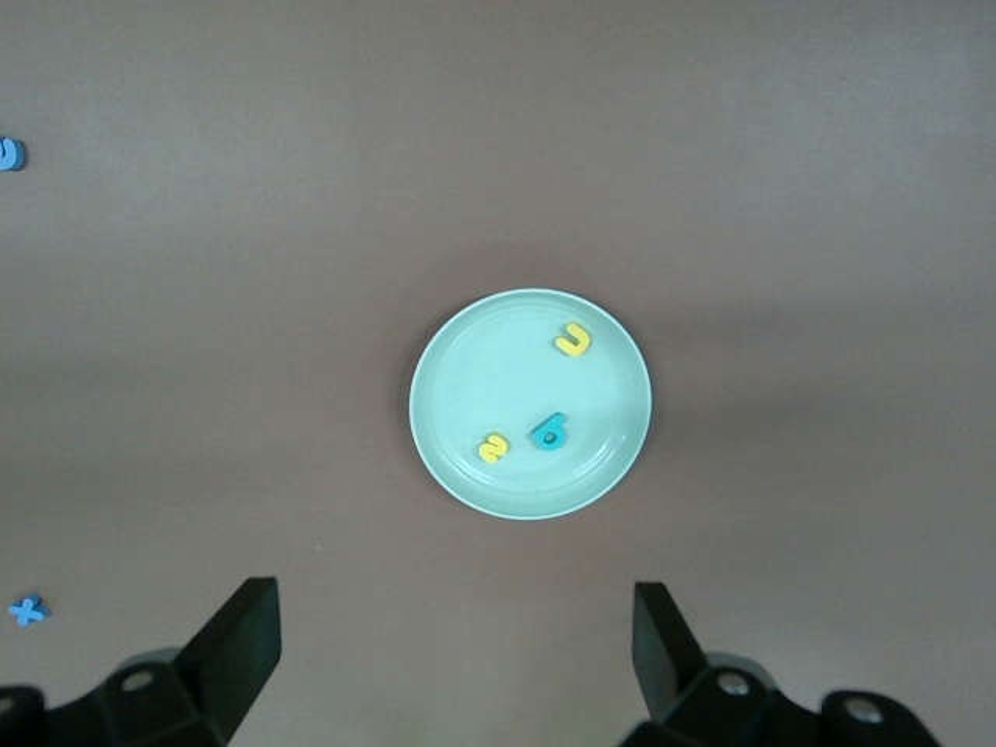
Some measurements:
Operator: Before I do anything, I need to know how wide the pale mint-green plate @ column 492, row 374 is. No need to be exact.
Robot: 20 centimeters
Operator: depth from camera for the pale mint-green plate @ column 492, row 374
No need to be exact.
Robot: 50 centimeters
